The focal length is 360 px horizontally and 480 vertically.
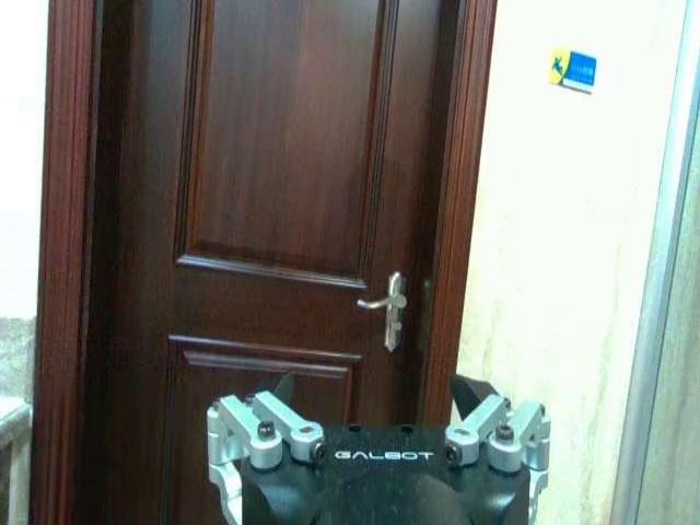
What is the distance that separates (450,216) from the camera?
777mm

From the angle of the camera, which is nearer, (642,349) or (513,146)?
(513,146)

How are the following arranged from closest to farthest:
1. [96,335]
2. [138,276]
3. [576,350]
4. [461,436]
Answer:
1. [461,436]
2. [96,335]
3. [138,276]
4. [576,350]

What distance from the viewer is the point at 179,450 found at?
81.2 cm

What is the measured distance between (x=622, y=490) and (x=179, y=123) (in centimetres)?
124.9

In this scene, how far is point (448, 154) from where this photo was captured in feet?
2.567

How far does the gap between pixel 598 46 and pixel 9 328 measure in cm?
130.3

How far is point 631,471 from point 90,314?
1255 millimetres

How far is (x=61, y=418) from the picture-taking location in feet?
2.171

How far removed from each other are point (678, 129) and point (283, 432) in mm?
1124

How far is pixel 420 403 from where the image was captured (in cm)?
80.3

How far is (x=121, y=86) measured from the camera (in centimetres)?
71.8

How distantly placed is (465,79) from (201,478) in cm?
89.9

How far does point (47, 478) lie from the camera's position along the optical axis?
0.661 meters

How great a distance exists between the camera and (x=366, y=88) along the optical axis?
0.834 metres

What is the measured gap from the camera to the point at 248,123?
31.27 inches

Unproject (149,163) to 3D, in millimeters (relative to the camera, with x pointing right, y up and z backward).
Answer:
(-444, 166, -758)

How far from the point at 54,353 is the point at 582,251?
1.131m

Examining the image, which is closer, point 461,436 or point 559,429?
point 461,436

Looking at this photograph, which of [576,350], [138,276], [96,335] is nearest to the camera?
[96,335]

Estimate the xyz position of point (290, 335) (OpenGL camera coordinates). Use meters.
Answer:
(-0.155, -0.120, -0.834)

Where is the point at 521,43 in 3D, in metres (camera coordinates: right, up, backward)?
(0.368, 0.376, -0.795)
